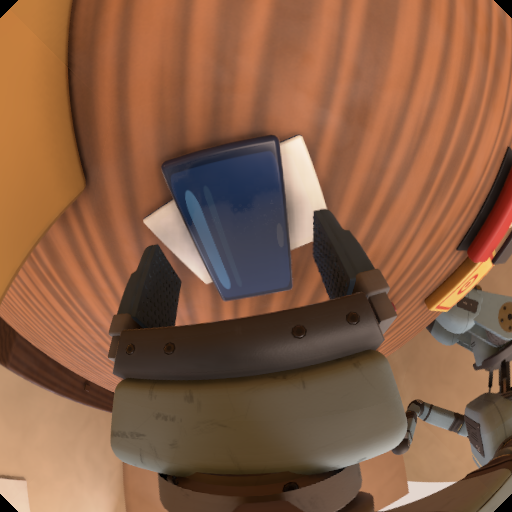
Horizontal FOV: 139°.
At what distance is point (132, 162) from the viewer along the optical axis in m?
0.115

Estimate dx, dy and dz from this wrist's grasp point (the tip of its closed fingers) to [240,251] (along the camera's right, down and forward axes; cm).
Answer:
(-0.1, 0.0, 3.3)

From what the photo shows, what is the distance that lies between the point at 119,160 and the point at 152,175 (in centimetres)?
2.7

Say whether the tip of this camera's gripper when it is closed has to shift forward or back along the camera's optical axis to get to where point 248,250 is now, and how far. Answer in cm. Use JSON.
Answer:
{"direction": "forward", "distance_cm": 3.3}

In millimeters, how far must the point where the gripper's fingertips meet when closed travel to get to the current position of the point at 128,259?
119

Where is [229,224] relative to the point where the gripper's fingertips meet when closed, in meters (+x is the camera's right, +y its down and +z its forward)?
(-0.008, -0.018, 0.014)

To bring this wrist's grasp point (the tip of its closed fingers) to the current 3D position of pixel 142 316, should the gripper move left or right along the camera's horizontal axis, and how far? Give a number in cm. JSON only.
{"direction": "left", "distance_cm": 4.4}

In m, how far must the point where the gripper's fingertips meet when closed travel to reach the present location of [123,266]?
0.131

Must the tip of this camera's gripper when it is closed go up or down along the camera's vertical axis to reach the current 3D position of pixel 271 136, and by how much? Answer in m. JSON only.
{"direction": "up", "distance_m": 0.064}

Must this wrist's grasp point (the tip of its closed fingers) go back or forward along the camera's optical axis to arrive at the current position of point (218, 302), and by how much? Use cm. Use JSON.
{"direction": "forward", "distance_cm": 10.2}

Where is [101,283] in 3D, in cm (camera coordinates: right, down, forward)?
(-17.6, 3.1, 19.4)

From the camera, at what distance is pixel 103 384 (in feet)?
2.199

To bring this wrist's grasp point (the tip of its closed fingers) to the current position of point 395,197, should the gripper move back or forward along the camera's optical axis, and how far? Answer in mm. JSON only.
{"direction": "forward", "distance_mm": 24}

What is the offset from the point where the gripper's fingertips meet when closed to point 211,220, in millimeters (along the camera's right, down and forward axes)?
(-20, -20, 10)

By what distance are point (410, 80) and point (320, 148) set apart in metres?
0.095

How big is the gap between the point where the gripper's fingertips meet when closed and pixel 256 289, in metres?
0.078

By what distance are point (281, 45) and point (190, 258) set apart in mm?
172

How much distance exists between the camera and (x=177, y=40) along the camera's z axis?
6.6 centimetres

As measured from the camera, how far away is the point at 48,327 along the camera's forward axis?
0.902ft

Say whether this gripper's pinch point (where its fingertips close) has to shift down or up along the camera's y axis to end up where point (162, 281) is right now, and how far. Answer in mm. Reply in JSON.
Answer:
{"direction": "down", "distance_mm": 19}
